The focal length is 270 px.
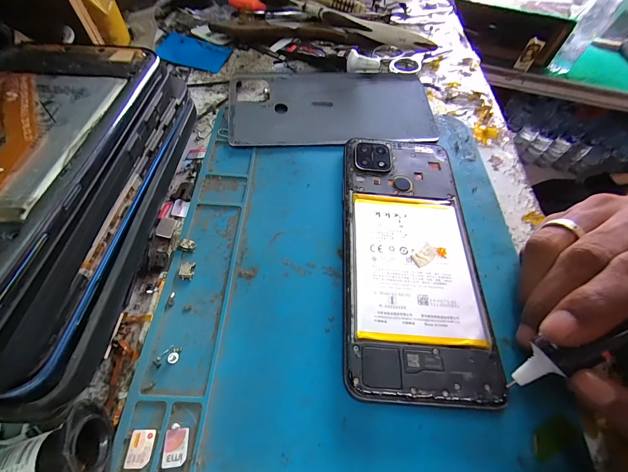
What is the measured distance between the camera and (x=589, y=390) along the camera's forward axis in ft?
0.33

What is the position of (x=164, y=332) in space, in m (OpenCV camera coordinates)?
(-0.071, 0.046, 0.130)

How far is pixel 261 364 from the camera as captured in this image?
0.423 feet

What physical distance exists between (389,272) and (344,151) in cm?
9.2

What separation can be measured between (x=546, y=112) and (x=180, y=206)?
5.392 ft

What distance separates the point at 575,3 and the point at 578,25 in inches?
12.76

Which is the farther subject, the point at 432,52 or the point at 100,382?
the point at 432,52

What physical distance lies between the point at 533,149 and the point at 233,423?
1.73 meters

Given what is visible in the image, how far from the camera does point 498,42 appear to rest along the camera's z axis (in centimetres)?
101.9

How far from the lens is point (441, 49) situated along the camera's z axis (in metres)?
0.27

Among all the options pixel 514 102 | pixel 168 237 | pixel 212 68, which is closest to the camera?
pixel 168 237

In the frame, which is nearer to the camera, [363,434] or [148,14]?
[363,434]

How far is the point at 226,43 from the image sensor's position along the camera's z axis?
0.26 meters

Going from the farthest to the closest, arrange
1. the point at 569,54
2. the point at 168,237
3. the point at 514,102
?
the point at 514,102
the point at 569,54
the point at 168,237

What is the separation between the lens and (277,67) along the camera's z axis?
245 mm

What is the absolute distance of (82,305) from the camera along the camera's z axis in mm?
100

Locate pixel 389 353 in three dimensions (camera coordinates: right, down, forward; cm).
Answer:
(3.5, 5.4, 12.6)

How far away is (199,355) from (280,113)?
0.17 metres

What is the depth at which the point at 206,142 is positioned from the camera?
0.646 feet

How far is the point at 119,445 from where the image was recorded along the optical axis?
10.7 centimetres

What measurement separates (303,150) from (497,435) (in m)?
0.19

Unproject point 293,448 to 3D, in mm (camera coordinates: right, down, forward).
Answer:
(-9, 88, 114)

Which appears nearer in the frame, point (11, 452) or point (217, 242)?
point (11, 452)
